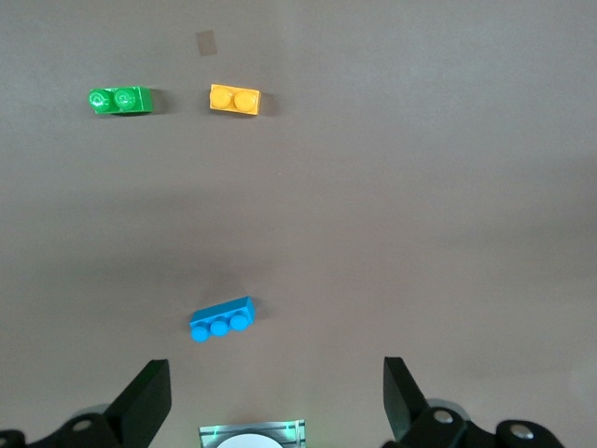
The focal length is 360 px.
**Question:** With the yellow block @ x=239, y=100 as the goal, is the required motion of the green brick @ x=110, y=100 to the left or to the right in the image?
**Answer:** Right

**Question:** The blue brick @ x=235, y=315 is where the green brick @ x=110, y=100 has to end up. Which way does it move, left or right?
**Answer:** Right

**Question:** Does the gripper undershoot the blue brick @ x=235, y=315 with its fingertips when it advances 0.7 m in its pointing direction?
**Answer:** No

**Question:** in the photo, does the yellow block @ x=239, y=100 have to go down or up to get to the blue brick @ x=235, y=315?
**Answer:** Down

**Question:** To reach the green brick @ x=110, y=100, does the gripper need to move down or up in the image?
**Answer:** Up

